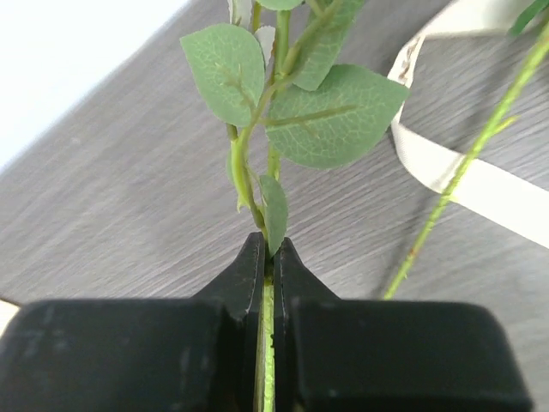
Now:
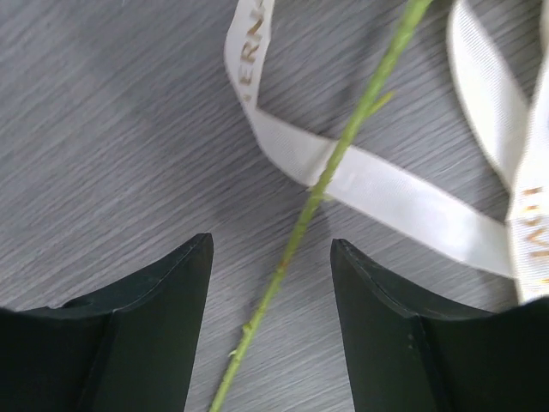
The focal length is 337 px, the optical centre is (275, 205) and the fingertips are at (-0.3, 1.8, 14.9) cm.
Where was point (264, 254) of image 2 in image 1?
[394, 247]
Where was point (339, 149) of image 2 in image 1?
[465, 161]
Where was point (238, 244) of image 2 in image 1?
[373, 237]
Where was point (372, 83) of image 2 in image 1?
[496, 110]
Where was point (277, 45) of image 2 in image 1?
[418, 84]
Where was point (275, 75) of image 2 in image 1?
[415, 106]
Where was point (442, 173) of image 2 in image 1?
out of view
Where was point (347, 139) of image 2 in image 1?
[473, 154]
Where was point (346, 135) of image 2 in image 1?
[472, 150]
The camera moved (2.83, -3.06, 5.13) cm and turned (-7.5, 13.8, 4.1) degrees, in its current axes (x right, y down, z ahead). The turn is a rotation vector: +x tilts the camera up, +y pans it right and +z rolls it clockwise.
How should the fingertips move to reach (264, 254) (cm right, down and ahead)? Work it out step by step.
In image 1: (394, 247)
Lens distortion: small
Without the rotation = (394, 247) rotated by (7.5, -13.8, -4.1) degrees = (309, 196)
Parallax in y = 196 - 254 = -58 px
Pixels from centre = 196 - 205 = -9 px
Depth = (focal length * move down - pixels from centre * move ahead) / parallax = (337 * (-3.06) - (-9) * 5.13) / (-58) = (-1031.22 - (-46.17)) / (-58) = -985.05 / (-58) = 17.0 cm
Right of the camera = (x - centre x) * depth / focal length = (264 - 275) * 17.0 / 337 = -0.6 cm
Down from the camera = (y - centre y) * depth / focal length = (254 - 205) * 17.0 / 337 = 2.5 cm
Offset = (right, down, depth) - fingertips = (-0.6, 2.5, 17.0) - (-0.3, 1.8, 14.9) = (-0.3, 0.7, 2.1) cm
Between the fingers? no
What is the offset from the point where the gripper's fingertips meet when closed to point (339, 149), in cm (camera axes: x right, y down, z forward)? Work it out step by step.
In image 1: (465, 161)
Lens distortion: small
Without the rotation = (465, 161) rotated by (7.5, -13.8, -4.1) degrees = (368, 112)
Parallax in y = 112 - 149 = -37 px
Pixels from centre = 112 - 205 = -93 px
Depth = (focal length * move down - pixels from centre * move ahead) / parallax = (337 * (-3.06) - (-93) * 5.13) / (-37) = (-1031.22 - (-477.09)) / (-37) = -554.13 / (-37) = 15.0 cm
Right of the camera = (x - centre x) * depth / focal length = (339 - 275) * 15.0 / 337 = 2.8 cm
Down from the camera = (y - centre y) * depth / focal length = (149 - 205) * 15.0 / 337 = -2.5 cm
Offset = (right, down, depth) - fingertips = (2.8, -2.5, 15.0) - (-0.3, 1.8, 14.9) = (3.1, -4.3, 0.1) cm
Between the fingers? no
